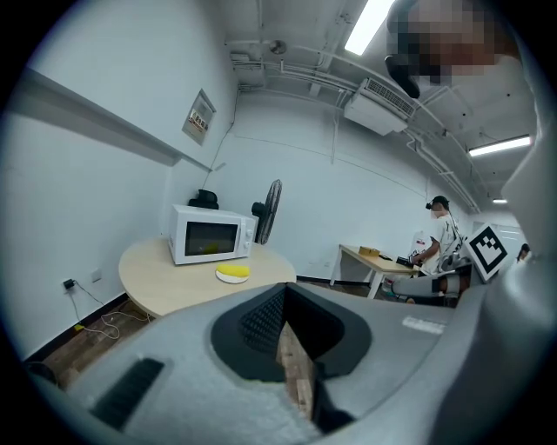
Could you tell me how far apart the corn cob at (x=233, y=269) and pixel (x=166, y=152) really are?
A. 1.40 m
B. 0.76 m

A

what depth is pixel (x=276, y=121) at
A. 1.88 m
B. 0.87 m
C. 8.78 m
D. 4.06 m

A

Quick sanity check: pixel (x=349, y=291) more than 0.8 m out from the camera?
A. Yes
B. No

A

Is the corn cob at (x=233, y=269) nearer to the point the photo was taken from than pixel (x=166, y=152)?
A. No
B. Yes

B

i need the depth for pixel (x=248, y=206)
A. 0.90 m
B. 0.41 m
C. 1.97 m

C

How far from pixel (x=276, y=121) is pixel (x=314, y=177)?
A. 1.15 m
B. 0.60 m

A

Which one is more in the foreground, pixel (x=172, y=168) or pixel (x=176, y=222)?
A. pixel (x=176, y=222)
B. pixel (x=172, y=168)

A

